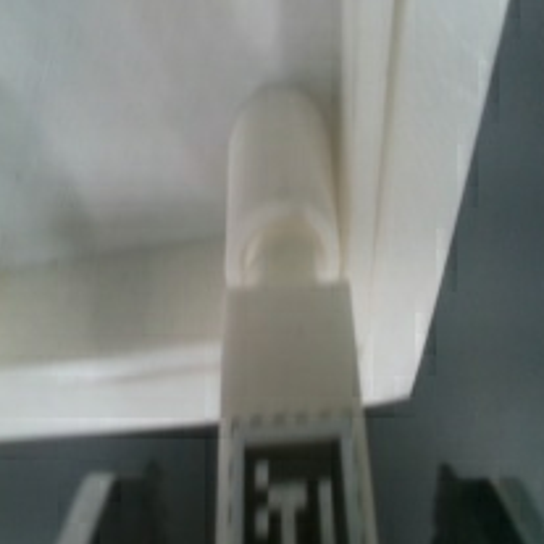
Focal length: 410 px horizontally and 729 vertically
[request] From where the camera is, is point (232, 193) the more distant one compared to point (27, 269)? Reply YES or NO.
[reply] NO.
[request] From where the camera is, is point (340, 371) the more distant one compared to point (540, 201)? Reply YES or NO.
[reply] NO.
[request] From where the camera is, is point (345, 476) the more distant one compared to point (169, 17)? Reply YES or NO.
[reply] NO.
[request] how about point (272, 406), is it farther than 5 cm from the camera
Reply YES or NO.
[reply] YES.
[request] need distance point (27, 269) to point (540, 201)
[reply] Close to 19.1 cm.
